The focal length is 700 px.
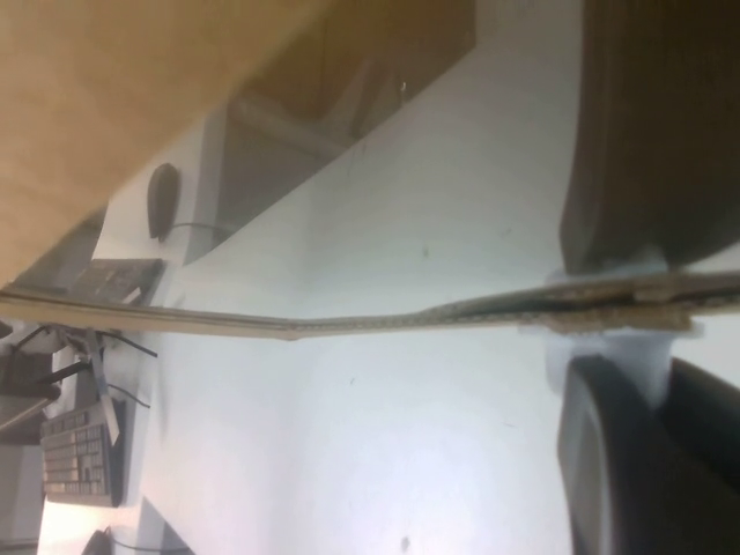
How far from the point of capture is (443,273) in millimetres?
438

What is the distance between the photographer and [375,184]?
1.687 feet

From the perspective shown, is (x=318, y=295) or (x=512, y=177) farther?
(x=318, y=295)

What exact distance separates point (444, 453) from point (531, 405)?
7.4 centimetres

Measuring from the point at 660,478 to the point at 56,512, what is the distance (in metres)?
1.401

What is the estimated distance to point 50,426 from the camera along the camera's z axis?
4.165 ft

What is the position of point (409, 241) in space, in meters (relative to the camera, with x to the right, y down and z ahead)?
(0.033, -0.030, 0.471)

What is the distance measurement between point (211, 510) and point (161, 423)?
0.644 feet

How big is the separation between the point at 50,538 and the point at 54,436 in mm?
210

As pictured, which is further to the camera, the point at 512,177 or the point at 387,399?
the point at 387,399

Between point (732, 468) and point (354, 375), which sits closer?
point (732, 468)

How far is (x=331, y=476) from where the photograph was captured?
515mm

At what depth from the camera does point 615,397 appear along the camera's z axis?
0.101 metres

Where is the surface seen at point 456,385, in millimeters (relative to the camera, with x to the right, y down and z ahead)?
(57, 60, 415)

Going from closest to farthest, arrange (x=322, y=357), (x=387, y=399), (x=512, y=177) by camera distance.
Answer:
1. (x=512, y=177)
2. (x=387, y=399)
3. (x=322, y=357)

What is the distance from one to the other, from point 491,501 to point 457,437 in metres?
0.043

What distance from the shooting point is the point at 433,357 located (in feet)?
1.430

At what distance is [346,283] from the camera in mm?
531

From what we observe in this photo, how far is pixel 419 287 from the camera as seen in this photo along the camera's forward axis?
456mm

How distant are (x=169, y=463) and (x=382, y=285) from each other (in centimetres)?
45.3

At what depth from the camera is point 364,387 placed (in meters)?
0.495

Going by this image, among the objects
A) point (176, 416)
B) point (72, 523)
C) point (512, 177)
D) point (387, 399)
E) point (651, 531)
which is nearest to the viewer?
point (651, 531)

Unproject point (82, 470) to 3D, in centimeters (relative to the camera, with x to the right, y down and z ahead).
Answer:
(-42.5, 28.3, 107.8)
